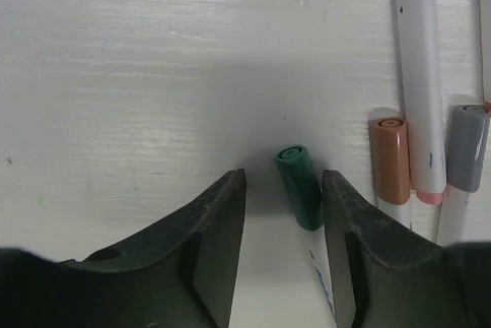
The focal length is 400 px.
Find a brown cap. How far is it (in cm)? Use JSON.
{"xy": [390, 160], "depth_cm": 14.2}
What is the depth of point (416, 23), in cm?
12.6
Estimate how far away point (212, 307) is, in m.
0.09
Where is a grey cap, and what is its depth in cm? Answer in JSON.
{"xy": [468, 146], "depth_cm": 14.3}
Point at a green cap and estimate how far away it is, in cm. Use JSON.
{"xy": [298, 187], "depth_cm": 14.2}
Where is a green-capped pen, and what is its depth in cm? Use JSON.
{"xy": [319, 272], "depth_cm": 16.6}
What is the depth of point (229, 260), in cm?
11.7
